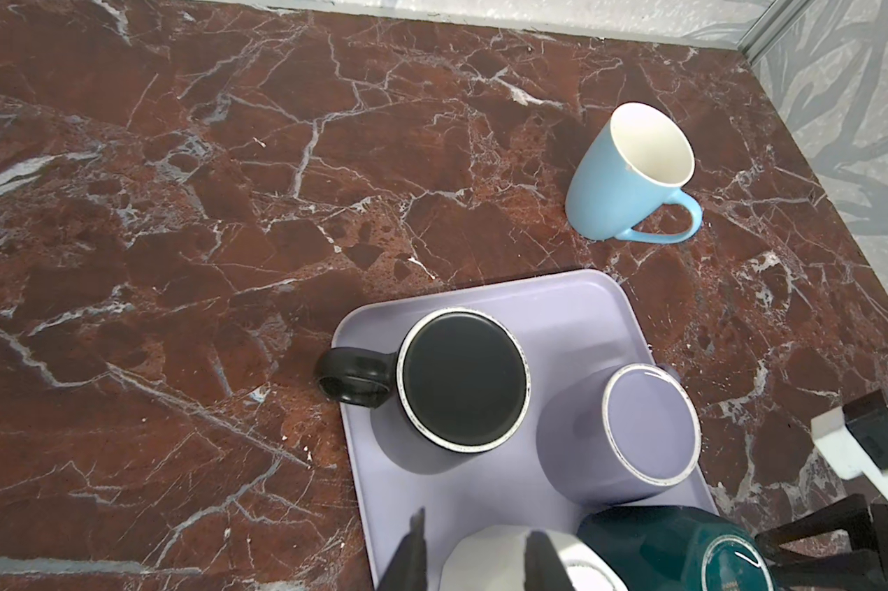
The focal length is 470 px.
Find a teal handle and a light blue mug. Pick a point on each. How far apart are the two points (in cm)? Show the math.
Teal handle: pixel (676, 198), depth ≈ 40.1 cm
Light blue mug: pixel (611, 190), depth ≈ 40.8 cm
Gap in the image plane ≈ 5.4 cm
Depth gap = 40.8 − 40.1 = 0.7 cm
Distance = √(gap in the image plane² + depth gap²) = √(5.4² + 0.7²) = 5.4 cm
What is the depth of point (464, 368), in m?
0.269
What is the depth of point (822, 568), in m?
0.297
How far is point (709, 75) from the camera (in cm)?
68.0
